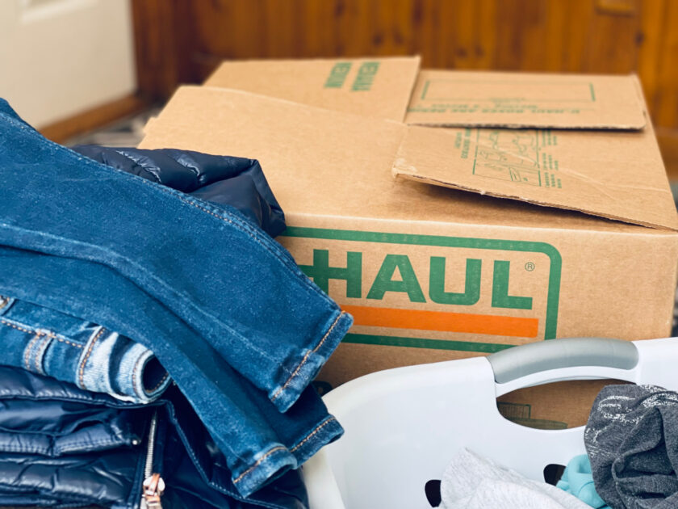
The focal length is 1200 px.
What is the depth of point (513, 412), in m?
0.96
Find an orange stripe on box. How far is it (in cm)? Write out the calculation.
Location: (443, 321)
Edges: (341, 307), (537, 328)
Span in pixels = √((537 − 341)² + (328 − 307)²) = 197 px
Actual span ≈ 15.5 cm
Distance from the camera = focal length × actual span ÷ span in pixels = 1200 × 15.5 ÷ 197 = 94.4 cm
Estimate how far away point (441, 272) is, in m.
0.93
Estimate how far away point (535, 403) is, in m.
0.96
